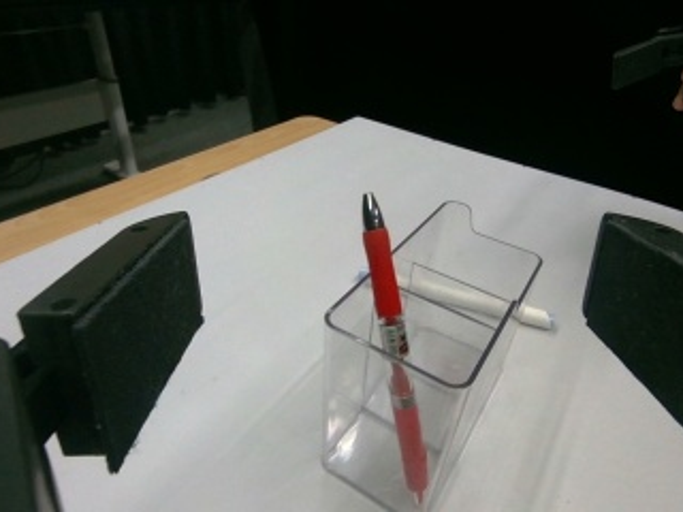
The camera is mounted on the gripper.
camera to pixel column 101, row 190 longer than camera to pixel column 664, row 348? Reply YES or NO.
YES

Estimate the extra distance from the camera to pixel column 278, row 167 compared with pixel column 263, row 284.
16.9 cm

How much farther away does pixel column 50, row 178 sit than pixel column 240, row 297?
150.7 cm

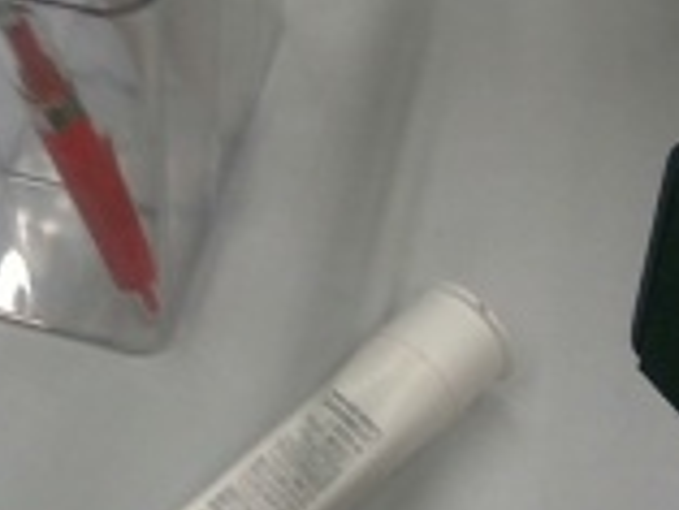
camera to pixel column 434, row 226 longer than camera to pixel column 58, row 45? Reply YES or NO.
YES

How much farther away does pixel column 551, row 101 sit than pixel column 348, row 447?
9.3 cm

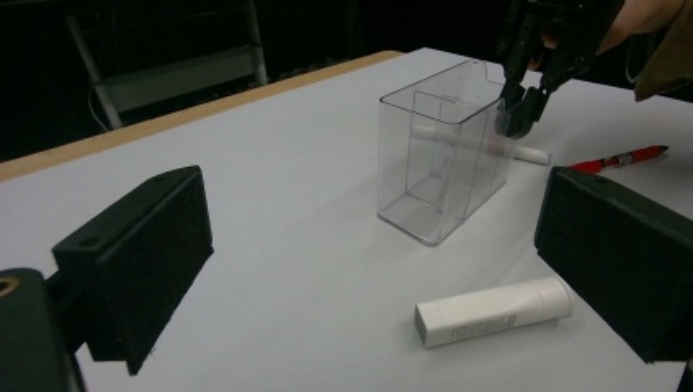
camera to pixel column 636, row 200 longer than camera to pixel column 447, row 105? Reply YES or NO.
NO

